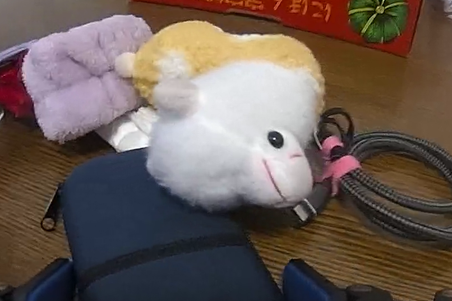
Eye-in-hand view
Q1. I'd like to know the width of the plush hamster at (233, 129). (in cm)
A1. 5.8 centimetres, roughly.

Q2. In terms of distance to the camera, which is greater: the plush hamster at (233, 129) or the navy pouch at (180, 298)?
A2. Probably the plush hamster.

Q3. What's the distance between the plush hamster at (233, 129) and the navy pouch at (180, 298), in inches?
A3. About 2.3 inches apart.

